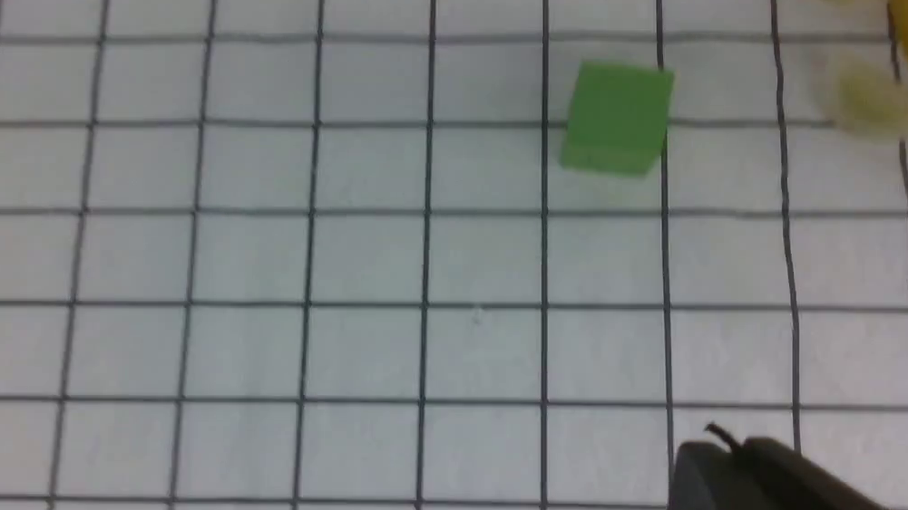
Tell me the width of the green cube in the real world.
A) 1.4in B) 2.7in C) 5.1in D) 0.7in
A)
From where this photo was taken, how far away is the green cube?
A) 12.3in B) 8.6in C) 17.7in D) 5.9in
A)
